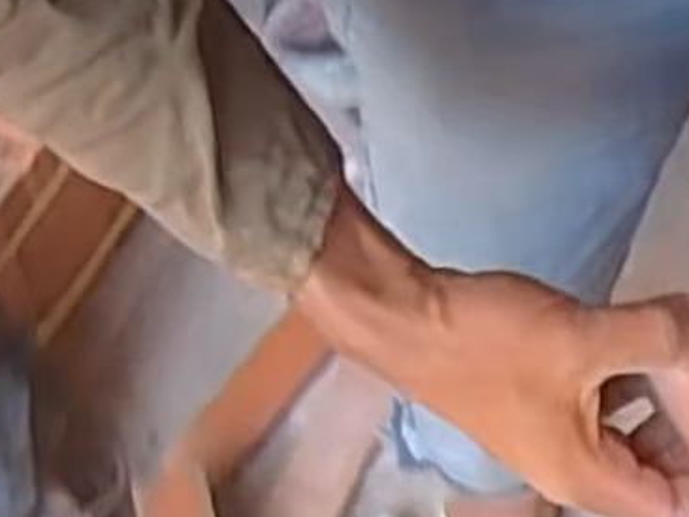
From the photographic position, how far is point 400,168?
0.72 m

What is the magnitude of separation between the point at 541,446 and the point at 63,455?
857mm

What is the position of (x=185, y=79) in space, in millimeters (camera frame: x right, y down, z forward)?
(-54, -61, 499)

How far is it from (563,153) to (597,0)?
10.8 centimetres

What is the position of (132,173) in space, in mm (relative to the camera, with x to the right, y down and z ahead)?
(-75, -30, 517)

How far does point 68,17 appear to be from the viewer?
491mm

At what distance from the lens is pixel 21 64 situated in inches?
19.58

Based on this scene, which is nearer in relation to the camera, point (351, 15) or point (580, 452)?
point (580, 452)

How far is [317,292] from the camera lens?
0.52 m

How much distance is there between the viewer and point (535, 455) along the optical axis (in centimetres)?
51.5

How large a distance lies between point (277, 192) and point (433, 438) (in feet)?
1.47

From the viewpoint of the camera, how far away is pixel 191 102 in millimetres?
500

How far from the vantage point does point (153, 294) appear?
1.36 m

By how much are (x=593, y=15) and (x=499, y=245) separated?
148mm

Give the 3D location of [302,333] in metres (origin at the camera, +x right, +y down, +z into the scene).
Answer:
(-0.039, 0.069, 1.344)

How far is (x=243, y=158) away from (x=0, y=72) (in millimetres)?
87

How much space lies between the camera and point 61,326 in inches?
52.48

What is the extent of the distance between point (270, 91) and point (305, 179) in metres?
0.04

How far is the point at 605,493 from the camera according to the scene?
0.52 metres
